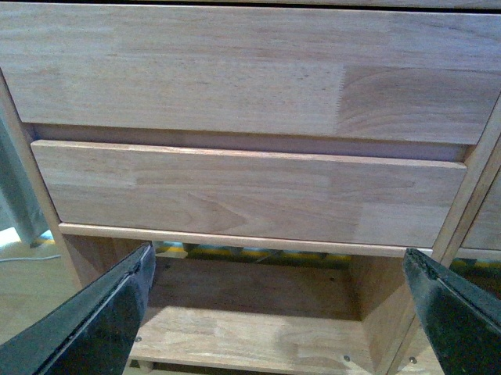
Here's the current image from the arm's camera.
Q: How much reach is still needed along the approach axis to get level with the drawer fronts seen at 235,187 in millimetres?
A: Still 279 mm.
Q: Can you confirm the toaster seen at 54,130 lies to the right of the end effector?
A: I can't tell, because I don't see any toaster.
